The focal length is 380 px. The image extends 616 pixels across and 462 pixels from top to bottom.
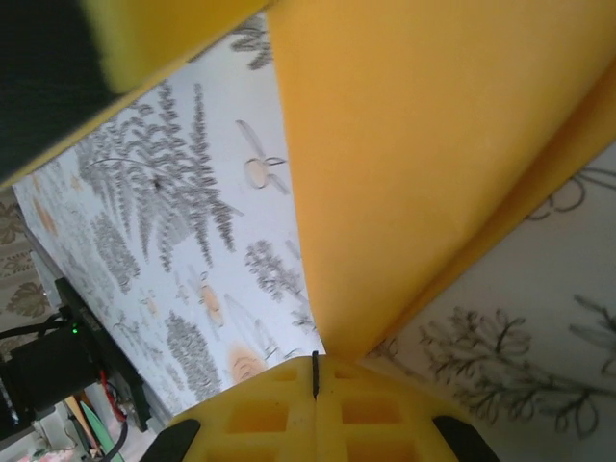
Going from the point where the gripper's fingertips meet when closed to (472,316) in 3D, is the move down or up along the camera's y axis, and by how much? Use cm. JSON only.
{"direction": "up", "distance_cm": 2.1}

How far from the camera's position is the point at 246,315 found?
0.127 m

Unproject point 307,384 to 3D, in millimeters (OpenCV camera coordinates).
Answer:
(-1, 30, 74)

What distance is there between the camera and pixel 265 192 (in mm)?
96

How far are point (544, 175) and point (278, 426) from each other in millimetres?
60

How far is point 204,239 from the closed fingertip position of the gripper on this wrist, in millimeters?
62

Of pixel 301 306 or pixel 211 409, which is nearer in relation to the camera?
pixel 211 409

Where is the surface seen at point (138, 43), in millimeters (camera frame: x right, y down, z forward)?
(-21, -23, 46)

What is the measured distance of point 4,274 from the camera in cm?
56.9

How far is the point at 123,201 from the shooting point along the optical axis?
0.586ft

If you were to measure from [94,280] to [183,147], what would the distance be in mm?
233

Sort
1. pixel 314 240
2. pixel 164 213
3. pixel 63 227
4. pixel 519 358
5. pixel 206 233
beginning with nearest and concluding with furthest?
pixel 519 358, pixel 314 240, pixel 206 233, pixel 164 213, pixel 63 227

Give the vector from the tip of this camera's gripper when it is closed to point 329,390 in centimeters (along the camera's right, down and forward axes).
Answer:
(0.2, -0.5, -2.1)

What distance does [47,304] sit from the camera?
2.062 ft

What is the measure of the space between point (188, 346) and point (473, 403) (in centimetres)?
14.6

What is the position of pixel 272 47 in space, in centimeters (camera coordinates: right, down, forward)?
(-0.8, -3.6, 7.4)

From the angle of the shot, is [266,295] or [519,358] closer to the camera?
[519,358]

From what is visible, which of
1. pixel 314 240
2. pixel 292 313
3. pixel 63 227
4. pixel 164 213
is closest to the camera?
pixel 314 240

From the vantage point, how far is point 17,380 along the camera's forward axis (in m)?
0.312

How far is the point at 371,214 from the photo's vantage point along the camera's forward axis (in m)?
0.069

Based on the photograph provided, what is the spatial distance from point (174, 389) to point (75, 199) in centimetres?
14.1

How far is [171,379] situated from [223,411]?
18.9 centimetres

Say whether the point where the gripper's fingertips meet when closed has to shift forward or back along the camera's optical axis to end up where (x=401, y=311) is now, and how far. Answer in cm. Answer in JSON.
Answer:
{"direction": "back", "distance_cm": 1.9}

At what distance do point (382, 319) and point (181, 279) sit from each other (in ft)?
0.353

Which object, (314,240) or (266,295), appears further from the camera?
(266,295)

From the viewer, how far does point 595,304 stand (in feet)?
0.168

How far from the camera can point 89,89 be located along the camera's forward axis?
46 mm
